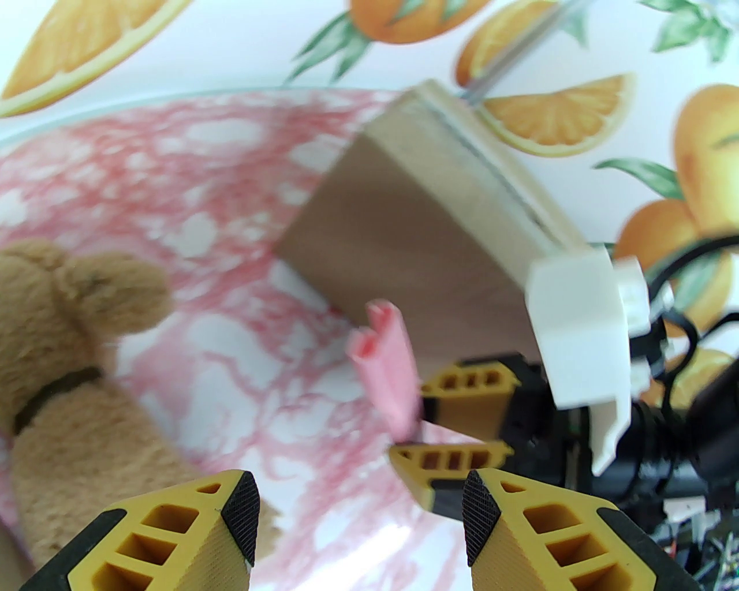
- To avoid crossing, the arm entering from the image's right edge should take which object, the pink cutter at <381, 354> or the tan plush dog at <88, 448>?
- The pink cutter
- If the tan plush dog at <88, 448> were slid left in the camera's view with the gripper held still, would the two get closer?
- No
- A curtain is raised over the photo from its bottom edge. Which of the tan plush dog at <88, 448> or the pink cutter at <381, 354> gets covered first?
- The tan plush dog
- If the picture were mirrored top-to-bottom, would the tan plush dog at <88, 448> then sit nearer the bottom edge than the pink cutter at <381, 354>?
- No
